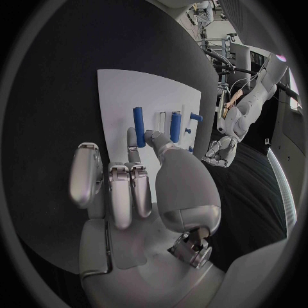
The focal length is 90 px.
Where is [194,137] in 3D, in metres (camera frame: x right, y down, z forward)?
(0.201, -0.062, 0.376)

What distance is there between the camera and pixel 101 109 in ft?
0.36

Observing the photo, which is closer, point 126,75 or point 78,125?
point 78,125

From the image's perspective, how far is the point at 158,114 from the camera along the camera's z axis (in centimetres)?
19.0

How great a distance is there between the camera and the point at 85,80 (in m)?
0.08

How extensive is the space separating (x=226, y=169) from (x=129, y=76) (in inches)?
60.63

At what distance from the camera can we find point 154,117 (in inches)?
7.28

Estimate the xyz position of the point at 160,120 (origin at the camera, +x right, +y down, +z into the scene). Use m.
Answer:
(0.017, -0.059, 0.184)

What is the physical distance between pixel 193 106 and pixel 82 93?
33.0 cm

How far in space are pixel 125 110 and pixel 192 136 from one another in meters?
0.30

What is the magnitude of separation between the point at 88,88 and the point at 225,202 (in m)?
1.15

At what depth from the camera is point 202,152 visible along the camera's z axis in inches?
23.07

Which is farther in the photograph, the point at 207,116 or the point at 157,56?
the point at 207,116

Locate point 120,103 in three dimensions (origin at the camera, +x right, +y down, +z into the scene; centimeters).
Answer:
(-5.2, -6.8, 12.9)

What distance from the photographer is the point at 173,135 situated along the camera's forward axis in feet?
0.70

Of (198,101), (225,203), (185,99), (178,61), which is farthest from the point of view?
(225,203)

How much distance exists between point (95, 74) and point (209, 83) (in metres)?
0.55

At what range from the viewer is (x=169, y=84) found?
184mm

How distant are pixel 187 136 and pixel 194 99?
0.389 feet

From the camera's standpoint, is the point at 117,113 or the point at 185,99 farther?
the point at 185,99

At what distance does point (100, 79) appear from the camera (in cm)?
9.5

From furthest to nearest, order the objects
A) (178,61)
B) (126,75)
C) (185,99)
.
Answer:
(185,99) → (178,61) → (126,75)

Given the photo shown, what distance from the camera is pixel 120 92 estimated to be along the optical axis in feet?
0.40
